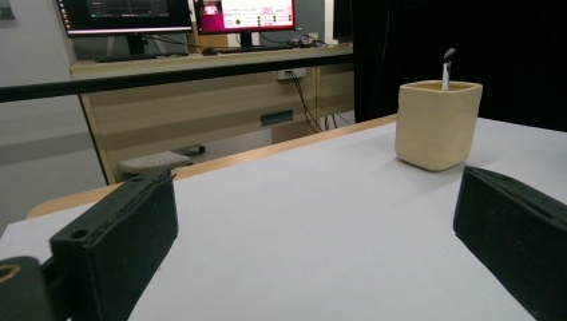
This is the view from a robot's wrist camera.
- What is the distance between the camera and the cup seen at (436, 123)?
- Approx. 36 cm
- What is the distance between the camera and point (285, 67)?
- Approx. 126 cm
- What is the distance between the camera and point (112, 32)?
- Approx. 149 cm
